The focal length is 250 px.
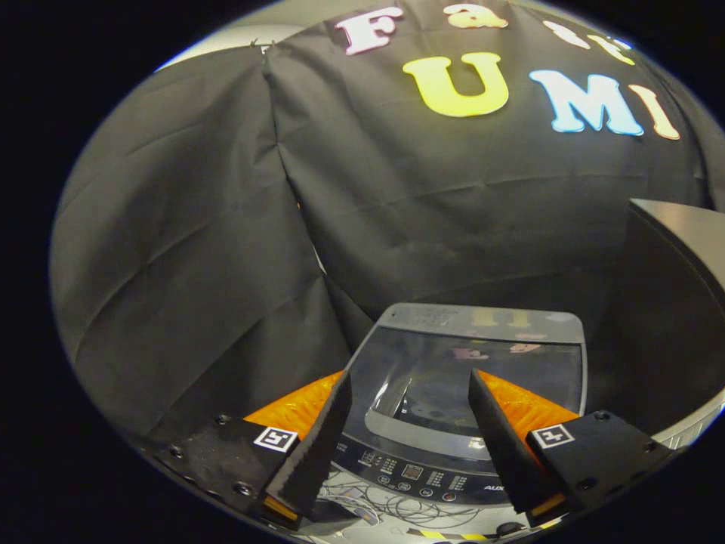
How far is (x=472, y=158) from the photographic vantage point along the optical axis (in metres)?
0.642

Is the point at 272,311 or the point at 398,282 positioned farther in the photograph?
the point at 398,282

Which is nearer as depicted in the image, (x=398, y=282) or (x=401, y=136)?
(x=401, y=136)

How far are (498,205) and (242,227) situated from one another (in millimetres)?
775

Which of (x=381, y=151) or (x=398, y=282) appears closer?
(x=381, y=151)

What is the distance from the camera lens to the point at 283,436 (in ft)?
0.235

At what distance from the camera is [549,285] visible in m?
0.683

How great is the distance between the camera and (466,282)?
80.3 centimetres

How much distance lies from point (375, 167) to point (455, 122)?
31.3 cm

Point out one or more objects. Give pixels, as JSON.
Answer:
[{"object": "control panel", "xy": [413, 473]}, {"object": "tall grey curved panel", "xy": [709, 250]}, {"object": "grey top-loading washing machine", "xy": [478, 316]}]

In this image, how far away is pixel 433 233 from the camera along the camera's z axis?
779mm

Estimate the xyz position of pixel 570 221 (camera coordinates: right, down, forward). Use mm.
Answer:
(649, -203, 569)

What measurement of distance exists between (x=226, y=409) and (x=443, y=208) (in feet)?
3.293

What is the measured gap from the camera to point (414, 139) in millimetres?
667

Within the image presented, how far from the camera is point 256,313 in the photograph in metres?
0.675

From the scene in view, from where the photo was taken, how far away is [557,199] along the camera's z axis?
56.6cm

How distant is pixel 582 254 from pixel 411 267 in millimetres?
611

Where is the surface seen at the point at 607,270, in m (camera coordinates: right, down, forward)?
(0.842, -0.021, 0.546)
